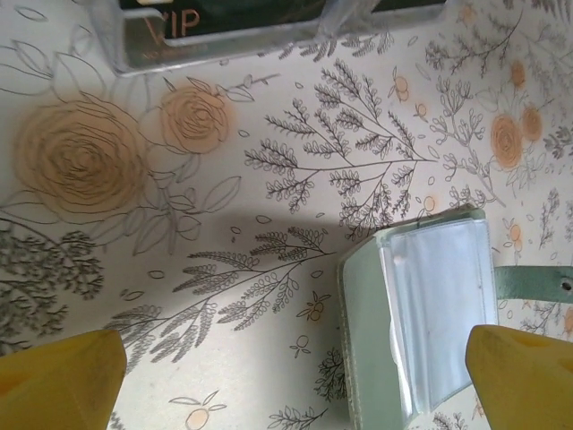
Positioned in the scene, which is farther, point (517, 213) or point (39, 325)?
point (517, 213)

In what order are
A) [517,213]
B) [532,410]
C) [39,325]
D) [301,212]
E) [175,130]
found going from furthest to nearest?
[517,213] → [301,212] → [175,130] → [39,325] → [532,410]

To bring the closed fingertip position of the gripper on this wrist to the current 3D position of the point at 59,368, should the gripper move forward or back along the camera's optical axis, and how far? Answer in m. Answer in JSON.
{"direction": "back", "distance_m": 0.020}

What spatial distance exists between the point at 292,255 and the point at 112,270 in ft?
0.236

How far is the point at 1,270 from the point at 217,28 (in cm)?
11.3

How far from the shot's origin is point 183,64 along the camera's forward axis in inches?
5.29

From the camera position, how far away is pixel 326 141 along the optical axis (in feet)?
0.549

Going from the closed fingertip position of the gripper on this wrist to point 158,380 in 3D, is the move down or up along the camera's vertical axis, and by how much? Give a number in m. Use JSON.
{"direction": "down", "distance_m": 0.025}

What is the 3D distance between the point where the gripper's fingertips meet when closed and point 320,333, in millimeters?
72

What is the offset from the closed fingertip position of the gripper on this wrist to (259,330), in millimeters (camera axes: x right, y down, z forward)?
(-15, 14, 52)

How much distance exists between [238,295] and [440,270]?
117 mm

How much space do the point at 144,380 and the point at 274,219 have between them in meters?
0.078

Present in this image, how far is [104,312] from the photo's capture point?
0.387ft

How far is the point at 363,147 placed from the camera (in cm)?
17.9

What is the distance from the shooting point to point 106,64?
0.121 metres

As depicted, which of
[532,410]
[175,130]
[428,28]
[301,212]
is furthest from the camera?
[428,28]

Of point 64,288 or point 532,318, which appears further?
point 532,318

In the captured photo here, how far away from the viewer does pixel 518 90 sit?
257 mm

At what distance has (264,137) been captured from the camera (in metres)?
0.151

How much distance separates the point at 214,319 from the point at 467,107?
0.203 m

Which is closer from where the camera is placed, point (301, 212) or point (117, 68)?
point (117, 68)

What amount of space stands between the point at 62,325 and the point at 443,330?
0.604 feet

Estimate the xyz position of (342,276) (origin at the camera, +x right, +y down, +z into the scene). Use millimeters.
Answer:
(25, 28, 163)

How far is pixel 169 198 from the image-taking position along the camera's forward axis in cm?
13.0

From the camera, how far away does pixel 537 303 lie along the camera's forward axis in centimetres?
26.0

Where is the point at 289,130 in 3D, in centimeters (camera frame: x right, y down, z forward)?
(0.0, -3.8, 15.7)

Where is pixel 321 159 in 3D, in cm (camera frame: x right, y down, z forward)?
(1.5, -2.6, 16.5)
